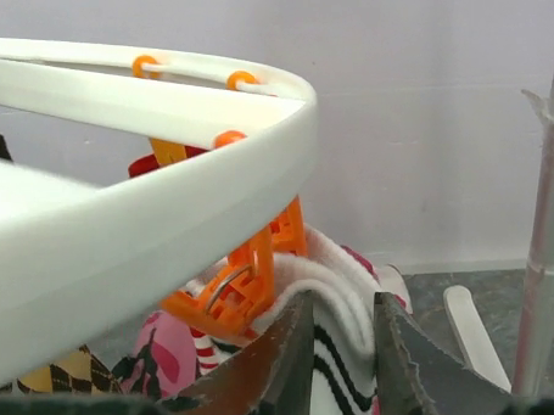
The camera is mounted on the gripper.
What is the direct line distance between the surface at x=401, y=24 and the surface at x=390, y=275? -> 10.5in
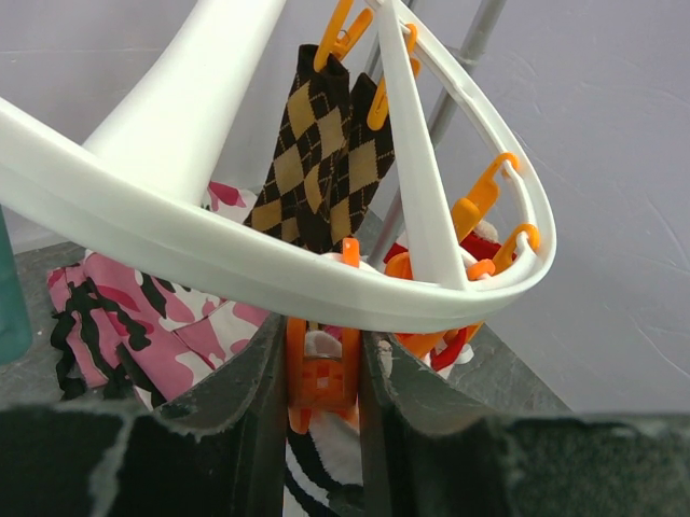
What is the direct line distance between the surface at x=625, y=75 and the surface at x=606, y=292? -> 10.6in
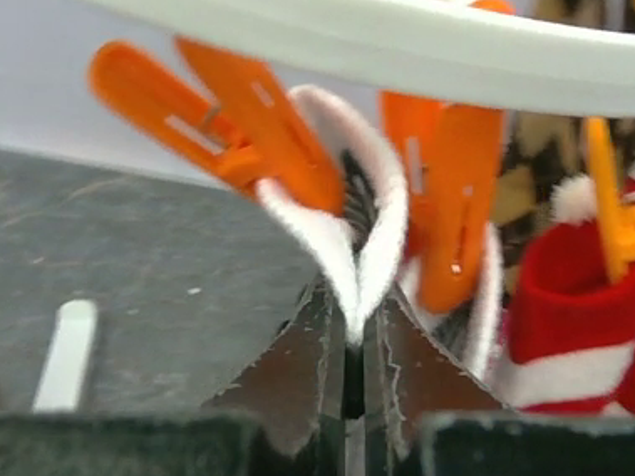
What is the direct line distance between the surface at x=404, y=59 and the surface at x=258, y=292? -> 22.0in
